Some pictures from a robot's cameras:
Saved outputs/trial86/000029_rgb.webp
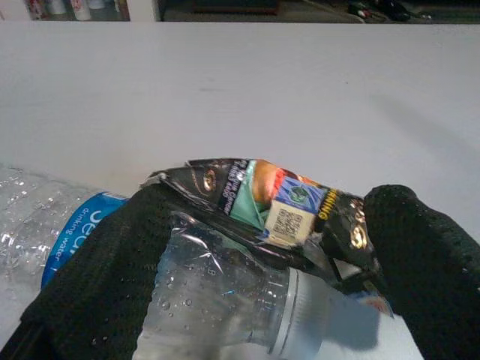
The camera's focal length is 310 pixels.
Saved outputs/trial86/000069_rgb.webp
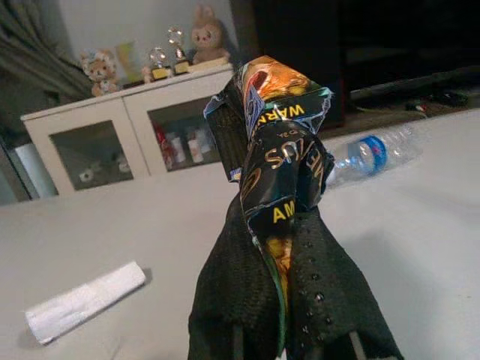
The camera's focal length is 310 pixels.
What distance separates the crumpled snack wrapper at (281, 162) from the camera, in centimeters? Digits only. 6.6
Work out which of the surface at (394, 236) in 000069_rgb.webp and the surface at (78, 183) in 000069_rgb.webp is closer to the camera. surface at (394, 236) in 000069_rgb.webp
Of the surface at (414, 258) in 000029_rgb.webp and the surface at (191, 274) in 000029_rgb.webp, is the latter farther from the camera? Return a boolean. True
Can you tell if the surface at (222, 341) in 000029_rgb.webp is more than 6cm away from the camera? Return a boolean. True
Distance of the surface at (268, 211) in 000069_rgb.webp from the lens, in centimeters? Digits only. 6.4
